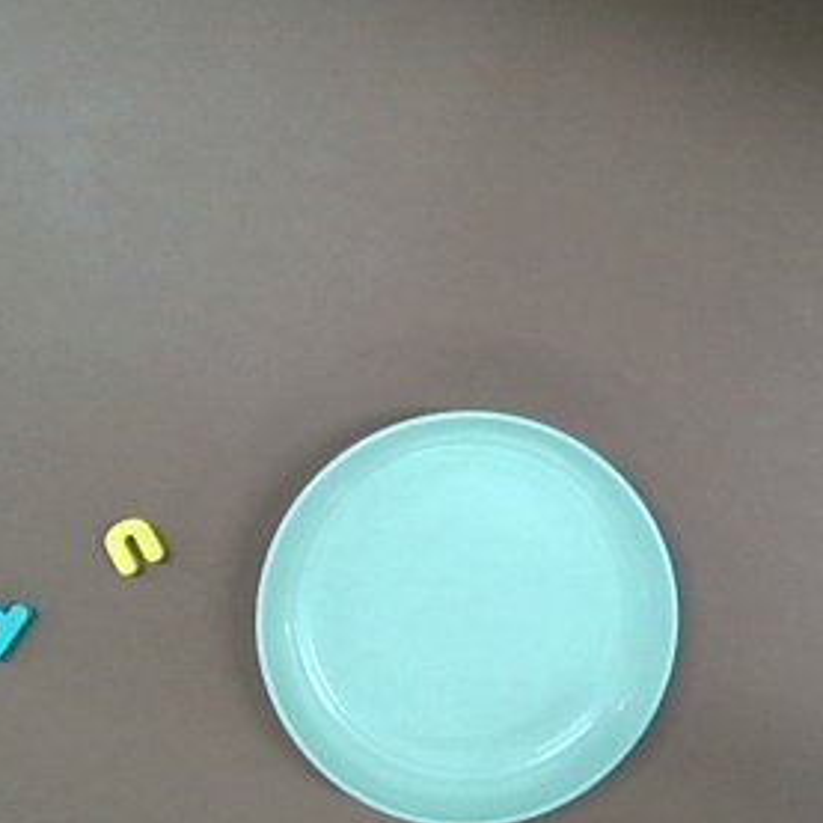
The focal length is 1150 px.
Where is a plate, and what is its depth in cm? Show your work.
Location: (470, 589)
Opposite edges: (319, 768), (617, 469)
Size in pixels = sqrt((617 - 319)**2 + (768 - 469)**2) = 422 px
Actual size ~ 20.2 cm
Distance from the camera = focal length * actual size / size in pixels = 1150 * 20.2 / 422 = 55.0 cm
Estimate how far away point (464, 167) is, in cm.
55.4
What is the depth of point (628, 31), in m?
0.555
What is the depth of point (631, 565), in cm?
55.8
